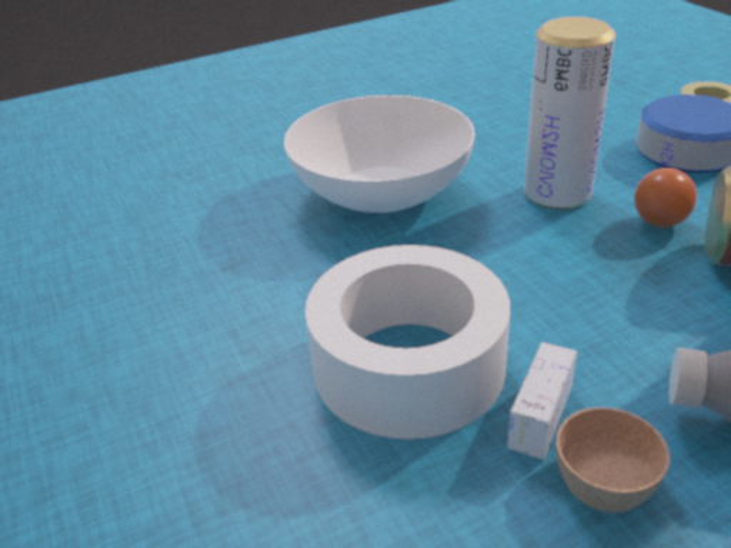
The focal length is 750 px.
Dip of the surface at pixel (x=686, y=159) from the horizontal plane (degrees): 90
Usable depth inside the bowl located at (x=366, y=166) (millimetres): 49
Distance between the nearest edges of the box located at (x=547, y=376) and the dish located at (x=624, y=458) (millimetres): 5
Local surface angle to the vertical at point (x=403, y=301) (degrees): 0
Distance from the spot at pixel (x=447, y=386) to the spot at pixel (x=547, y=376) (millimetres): 56
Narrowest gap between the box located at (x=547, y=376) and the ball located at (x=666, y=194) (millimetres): 173
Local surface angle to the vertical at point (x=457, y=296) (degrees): 0
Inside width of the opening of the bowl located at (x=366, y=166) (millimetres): 146
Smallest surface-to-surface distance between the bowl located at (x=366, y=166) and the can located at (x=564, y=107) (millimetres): 40
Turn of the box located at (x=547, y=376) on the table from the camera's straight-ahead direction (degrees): 29
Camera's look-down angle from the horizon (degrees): 37
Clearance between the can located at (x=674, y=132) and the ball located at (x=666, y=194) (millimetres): 60
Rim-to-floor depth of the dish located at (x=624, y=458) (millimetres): 17
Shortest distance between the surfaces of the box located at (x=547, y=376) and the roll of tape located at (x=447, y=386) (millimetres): 16
